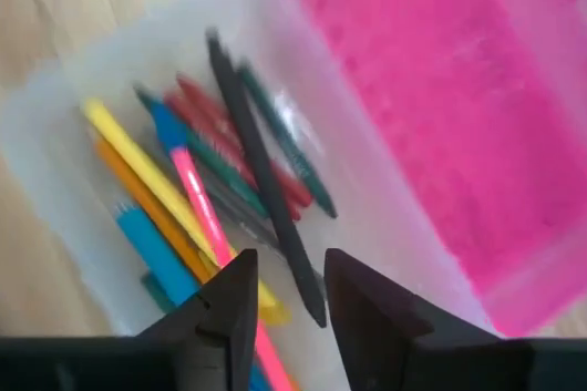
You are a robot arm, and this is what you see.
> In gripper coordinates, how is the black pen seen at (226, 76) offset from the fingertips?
left: 0.025 m, up: 0.051 m, forward: 0.081 m
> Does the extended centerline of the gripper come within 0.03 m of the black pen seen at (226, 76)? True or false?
false
